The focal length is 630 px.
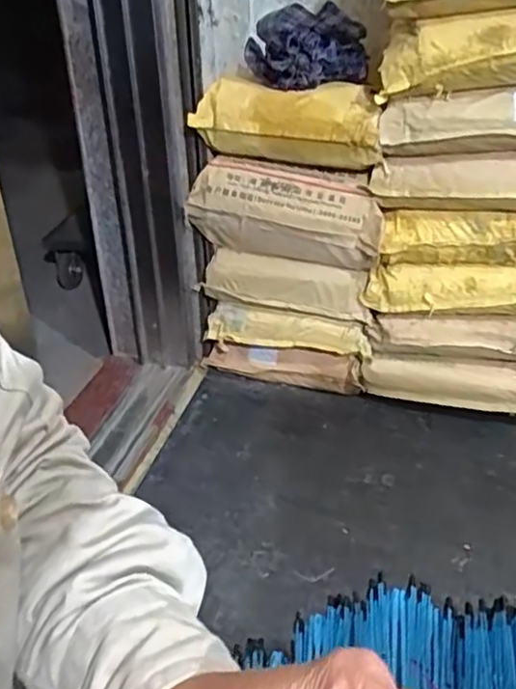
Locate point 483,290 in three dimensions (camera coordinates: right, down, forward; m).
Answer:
(0.511, -0.121, 1.413)

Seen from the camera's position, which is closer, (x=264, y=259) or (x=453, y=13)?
(x=453, y=13)

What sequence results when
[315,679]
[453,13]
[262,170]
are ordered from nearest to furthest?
[315,679], [453,13], [262,170]

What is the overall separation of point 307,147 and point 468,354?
2.024ft

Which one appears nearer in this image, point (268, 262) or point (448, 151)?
point (448, 151)

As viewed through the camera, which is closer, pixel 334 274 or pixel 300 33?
pixel 300 33

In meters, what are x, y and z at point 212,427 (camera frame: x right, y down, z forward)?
(-0.113, 0.205, 1.597)

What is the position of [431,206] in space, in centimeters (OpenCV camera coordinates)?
(38.6, -30.8, 138.1)

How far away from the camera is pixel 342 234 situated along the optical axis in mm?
1417

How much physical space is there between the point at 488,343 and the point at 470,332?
50 mm

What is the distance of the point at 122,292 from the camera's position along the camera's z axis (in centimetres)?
167.5

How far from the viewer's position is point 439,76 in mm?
1186

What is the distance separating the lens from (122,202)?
1534 millimetres

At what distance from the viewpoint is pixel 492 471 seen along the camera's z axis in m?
1.36

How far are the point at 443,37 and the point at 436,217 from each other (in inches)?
14.97

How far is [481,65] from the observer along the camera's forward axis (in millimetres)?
1180

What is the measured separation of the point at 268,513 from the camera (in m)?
1.39

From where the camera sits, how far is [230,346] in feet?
5.36

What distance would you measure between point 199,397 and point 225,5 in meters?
0.96

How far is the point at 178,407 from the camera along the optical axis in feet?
5.57

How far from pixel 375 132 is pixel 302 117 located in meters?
0.16

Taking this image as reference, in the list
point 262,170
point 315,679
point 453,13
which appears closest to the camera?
point 315,679

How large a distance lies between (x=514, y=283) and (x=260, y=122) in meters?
0.67
